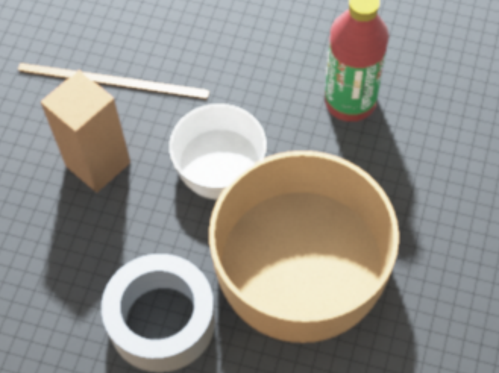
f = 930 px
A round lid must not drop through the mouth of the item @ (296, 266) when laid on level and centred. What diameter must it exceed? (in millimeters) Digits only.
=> 180
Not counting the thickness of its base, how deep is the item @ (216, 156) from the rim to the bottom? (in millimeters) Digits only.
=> 39
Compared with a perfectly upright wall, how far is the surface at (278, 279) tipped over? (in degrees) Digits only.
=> 90
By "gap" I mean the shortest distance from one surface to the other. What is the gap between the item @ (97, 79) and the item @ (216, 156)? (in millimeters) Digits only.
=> 45
